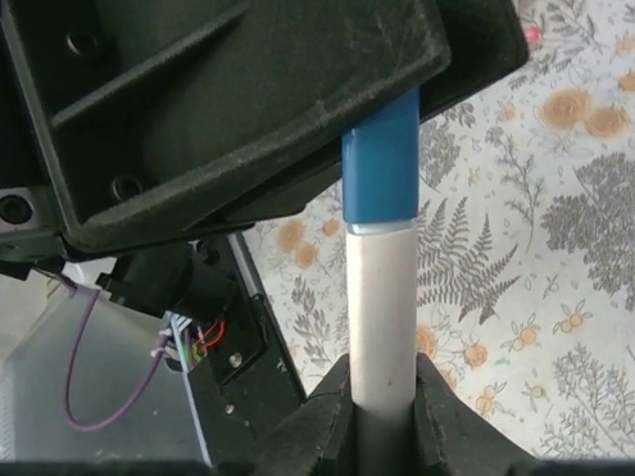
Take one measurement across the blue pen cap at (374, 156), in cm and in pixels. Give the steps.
Actual span: about 1.2 cm
Edges: (343, 156), (417, 156)
Span in pixels = 417 - 343 = 74 px
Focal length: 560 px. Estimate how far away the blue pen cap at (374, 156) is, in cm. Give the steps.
Depth = focal length * actual span / span in pixels = 560 * 1.2 / 74 = 9.1 cm
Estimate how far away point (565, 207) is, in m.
0.43
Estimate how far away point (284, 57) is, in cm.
8.2
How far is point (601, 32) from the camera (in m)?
0.47
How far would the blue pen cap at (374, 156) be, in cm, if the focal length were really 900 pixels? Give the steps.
Depth = focal length * actual span / span in pixels = 900 * 1.2 / 74 = 14.6 cm
